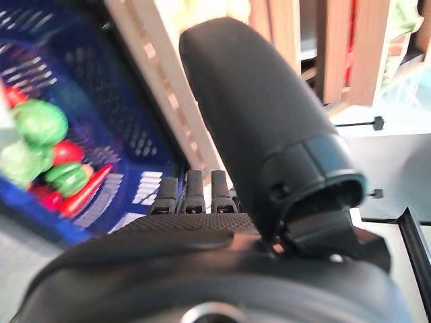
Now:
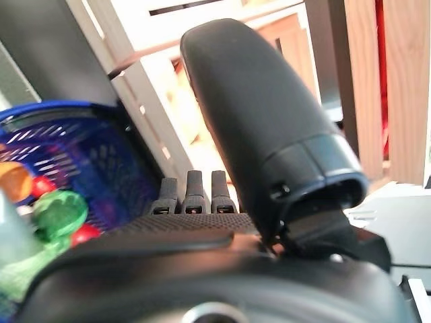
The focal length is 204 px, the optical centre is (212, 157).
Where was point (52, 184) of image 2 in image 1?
[24, 96]
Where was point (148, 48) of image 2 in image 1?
out of view
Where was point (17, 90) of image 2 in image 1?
out of view
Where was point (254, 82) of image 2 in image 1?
moved
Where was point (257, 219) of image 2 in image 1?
on the gripper
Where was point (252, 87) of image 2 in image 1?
moved
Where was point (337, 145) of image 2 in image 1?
on the gripper
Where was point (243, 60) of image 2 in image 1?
moved
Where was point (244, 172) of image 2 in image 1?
on the gripper
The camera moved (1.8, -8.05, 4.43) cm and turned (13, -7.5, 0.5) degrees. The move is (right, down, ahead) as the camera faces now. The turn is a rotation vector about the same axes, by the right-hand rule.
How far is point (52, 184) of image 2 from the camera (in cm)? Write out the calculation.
Same point in image 1: (24, 96)
Lens distortion: small
Corrected for the turn = (24, 96) rotated by (-13, 7.5, -0.5) degrees = (74, 149)
Parallax in y = 149 - 184 = -35 px
Pixels from centre = 149 - 157 = -8 px
Depth = (focal length * move down - pixels from centre * move ahead) / parallax = (204 * (-8.05) - (-8) * 4.43) / (-35) = (-1642.2 - (-35.44)) / (-35) = -1606.76 / (-35) = 45.9 cm
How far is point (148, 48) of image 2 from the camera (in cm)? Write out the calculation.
Same point in image 1: out of view, so can't triangulate
Depth by eye ~ 22.6 cm
